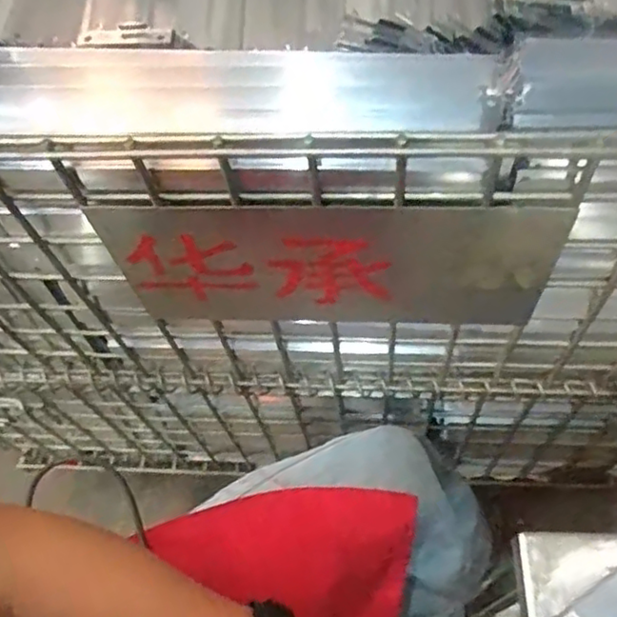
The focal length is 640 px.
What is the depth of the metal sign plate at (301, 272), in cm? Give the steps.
Endpoints: (109, 256), (560, 256)
True span ≈ 32.2 cm
Span in pixels = 560 - 109 = 451 px
Distance from the camera = focal length · true span / span in pixels = 640 · 32.2 / 451 = 45.7 cm
